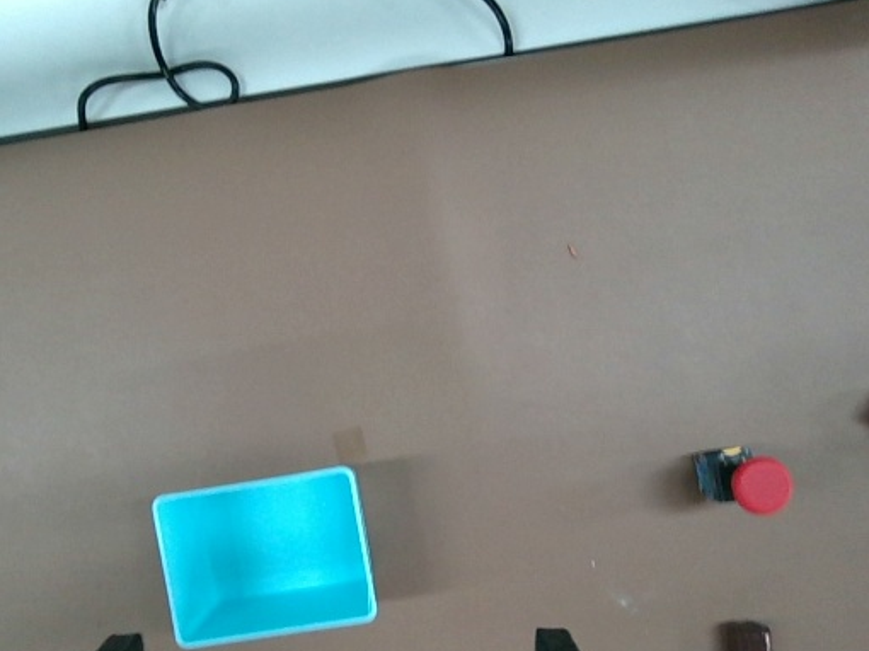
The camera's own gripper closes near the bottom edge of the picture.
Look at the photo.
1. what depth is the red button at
It's about 43.8 centimetres away.
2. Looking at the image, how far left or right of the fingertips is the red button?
About 26.1 centimetres to the right, I think.
